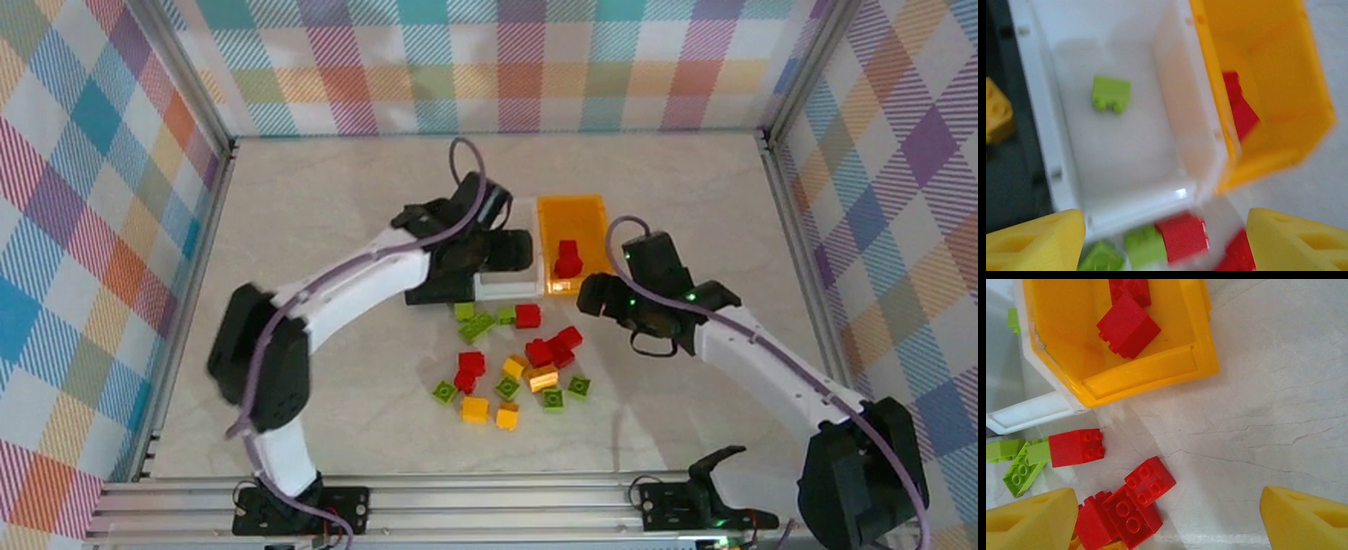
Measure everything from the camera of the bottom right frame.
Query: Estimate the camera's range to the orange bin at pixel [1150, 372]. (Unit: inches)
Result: Maybe 6.6in.
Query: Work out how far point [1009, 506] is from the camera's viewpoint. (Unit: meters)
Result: 0.073m from the camera.
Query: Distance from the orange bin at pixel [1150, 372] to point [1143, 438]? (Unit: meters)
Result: 0.072m or so.
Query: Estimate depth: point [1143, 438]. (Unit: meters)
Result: 0.213m or so.
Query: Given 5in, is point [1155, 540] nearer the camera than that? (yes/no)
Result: No.
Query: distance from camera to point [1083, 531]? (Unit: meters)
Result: 0.199m, roughly.
